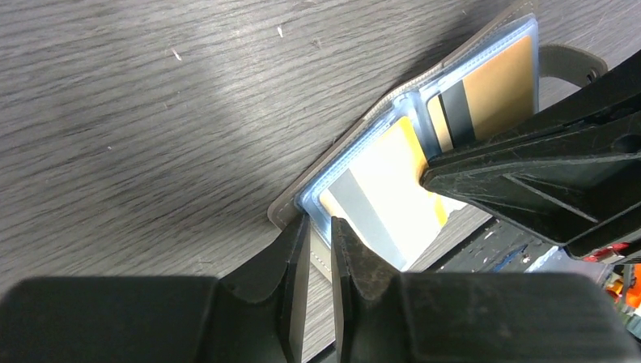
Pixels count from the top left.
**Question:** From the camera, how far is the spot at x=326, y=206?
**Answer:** About 15.1 cm from the camera.

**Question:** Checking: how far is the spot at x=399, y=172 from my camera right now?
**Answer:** It's 16.8 cm away.

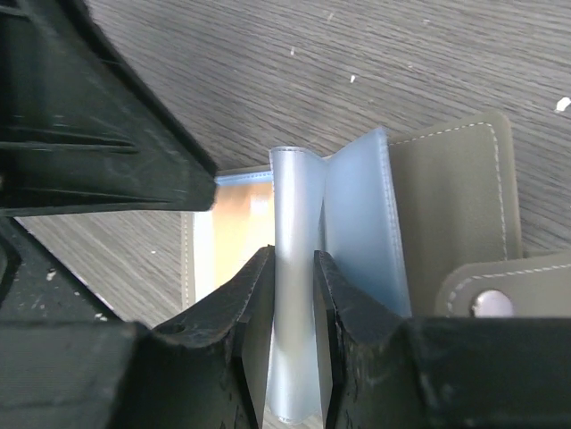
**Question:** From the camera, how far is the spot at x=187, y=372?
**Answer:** About 4.7 cm from the camera.

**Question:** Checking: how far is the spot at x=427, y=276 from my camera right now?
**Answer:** It's 12.5 cm away.

